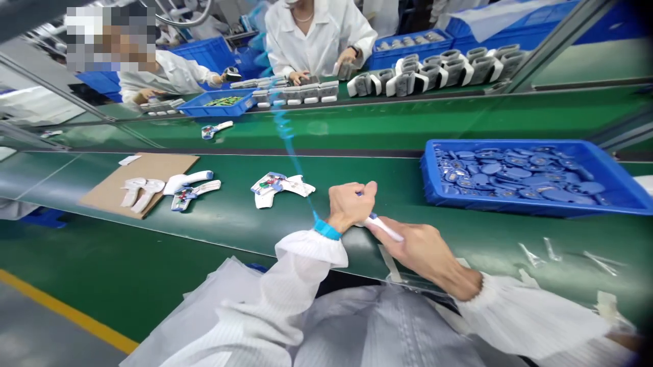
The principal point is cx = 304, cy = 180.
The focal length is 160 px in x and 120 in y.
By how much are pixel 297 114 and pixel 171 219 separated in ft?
2.45

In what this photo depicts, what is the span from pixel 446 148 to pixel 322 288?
53.7cm

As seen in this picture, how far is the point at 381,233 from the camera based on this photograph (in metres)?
0.26

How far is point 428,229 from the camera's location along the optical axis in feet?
0.74

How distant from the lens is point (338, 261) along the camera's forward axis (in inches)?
9.40

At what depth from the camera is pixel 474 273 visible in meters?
0.20

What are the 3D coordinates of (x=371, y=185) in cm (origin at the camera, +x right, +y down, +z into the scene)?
(12.3, 1.1, 29.2)

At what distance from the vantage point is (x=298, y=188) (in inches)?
15.61

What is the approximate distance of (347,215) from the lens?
0.27 meters

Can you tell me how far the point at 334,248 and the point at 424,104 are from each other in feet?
2.64

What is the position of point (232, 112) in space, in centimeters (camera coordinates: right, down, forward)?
(-32.1, -40.9, 71.0)

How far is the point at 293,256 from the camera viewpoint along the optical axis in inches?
9.63

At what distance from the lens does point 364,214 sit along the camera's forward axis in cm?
26.5

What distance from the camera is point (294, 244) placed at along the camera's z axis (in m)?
0.25

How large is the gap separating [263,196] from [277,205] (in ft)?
0.15

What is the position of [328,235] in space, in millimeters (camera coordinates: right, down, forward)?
(39, 116, 255)
